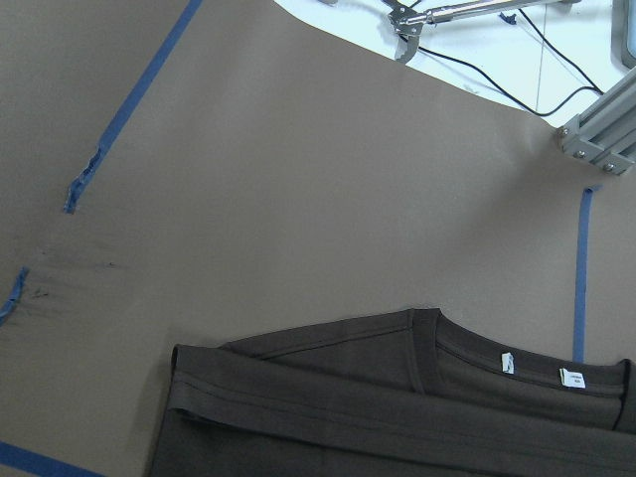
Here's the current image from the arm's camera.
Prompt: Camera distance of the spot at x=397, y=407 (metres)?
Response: Approximately 0.313 metres.

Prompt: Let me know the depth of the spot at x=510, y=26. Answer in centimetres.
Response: I'd estimate 67.5 centimetres.

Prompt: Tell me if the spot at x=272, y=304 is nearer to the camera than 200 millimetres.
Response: no

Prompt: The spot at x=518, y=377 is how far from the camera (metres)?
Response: Approximately 0.344 metres.

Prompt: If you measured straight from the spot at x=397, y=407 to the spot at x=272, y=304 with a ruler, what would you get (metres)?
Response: Around 0.110 metres.

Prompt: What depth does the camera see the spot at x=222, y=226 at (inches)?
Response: The spot at x=222, y=226 sits about 13.3 inches away.

